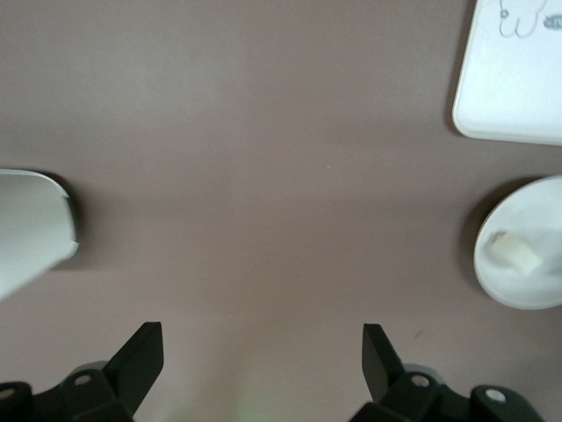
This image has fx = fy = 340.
How far off is the point at 73,291 from the point at 529,119, in centimetres? Reply in plain English.
Looks like 71.7 centimetres.
How far away does the point at 73,291 sit from the point where this was shot, in centimetres? Reply in plain English.
54.7 centimetres from the camera.
Compute the norm of the vector from the point at 194,130 to the point at 317,316. In centimetres, please. Reply in plain English.
My estimate is 34.2 centimetres.
Is the point at 317,316 or the point at 39,43 the nearer one? Reply in plain English.
The point at 39,43 is in front.
Guess how far the point at 511,388 is from the lens. In centimetres, please. Reply in plain English.
58.9 centimetres from the camera.
What depth does the camera see the point at 194,130 at, in centimetres? Reply in plain English.
Somewhere near 46.2 centimetres.
how far apart the point at 511,388 and the point at 323,47
In centimetres, please. Reply in plain English.
~64.0 centimetres
